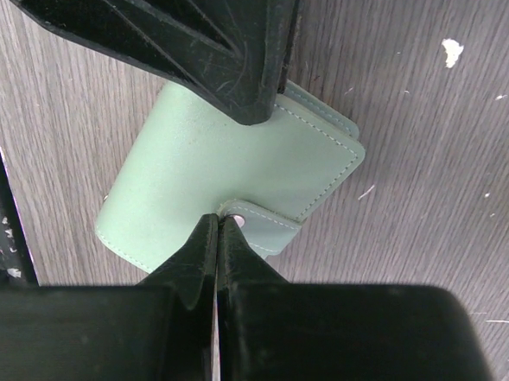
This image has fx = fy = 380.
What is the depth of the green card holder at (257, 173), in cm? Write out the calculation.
True span ≈ 7.5 cm
Edge pixels: (139, 135), (304, 221)
Apparent span = √((304 − 139)² + (221 − 135)²) = 186 px
Distance = focal length × true span / apparent span = 380 × 7.5 / 186 = 15.3 cm
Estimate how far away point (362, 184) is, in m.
0.166
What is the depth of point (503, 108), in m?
0.141
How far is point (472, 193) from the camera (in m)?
0.161
